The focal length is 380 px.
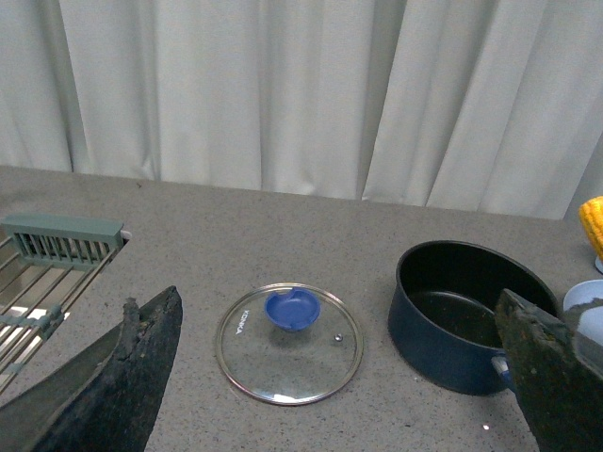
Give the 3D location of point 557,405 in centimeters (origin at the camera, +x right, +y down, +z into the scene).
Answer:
(5.3, 3.6, 7.7)

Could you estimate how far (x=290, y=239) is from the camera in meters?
0.615

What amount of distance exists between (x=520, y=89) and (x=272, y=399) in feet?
1.987

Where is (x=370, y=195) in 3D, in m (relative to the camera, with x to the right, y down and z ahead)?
(0.135, -0.071, 0.730)

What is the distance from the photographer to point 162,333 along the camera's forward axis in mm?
85

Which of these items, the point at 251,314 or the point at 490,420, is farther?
the point at 251,314

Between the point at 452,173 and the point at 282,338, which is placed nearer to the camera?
the point at 282,338

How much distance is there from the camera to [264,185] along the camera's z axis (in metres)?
0.749

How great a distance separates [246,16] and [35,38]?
1.216 feet

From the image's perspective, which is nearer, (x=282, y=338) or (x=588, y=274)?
(x=282, y=338)

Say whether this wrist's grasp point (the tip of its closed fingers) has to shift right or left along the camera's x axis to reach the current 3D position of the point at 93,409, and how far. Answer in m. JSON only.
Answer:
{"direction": "left", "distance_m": 0.046}

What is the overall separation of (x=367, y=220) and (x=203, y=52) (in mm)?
398

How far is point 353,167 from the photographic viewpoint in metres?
0.696

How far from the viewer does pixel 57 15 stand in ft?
2.034

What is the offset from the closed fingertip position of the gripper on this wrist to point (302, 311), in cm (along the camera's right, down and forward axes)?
(-0.8, 6.9, 31.6)

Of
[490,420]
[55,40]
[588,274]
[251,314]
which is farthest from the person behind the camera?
[55,40]

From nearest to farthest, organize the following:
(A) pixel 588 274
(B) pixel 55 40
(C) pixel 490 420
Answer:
(C) pixel 490 420 → (A) pixel 588 274 → (B) pixel 55 40

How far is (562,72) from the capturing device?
0.587 meters

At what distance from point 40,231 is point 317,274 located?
45.6 centimetres

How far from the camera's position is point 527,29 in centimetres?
54.9

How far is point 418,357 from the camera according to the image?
402 millimetres

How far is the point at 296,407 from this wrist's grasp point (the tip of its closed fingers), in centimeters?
31.3

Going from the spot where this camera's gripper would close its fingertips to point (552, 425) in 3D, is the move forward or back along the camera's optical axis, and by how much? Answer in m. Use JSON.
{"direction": "back", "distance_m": 0.023}

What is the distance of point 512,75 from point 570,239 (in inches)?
12.46

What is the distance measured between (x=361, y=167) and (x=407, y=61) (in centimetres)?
19.7

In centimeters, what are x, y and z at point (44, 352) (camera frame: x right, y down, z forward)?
(-28.3, 13.3, 41.2)

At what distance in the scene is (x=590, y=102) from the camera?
605mm
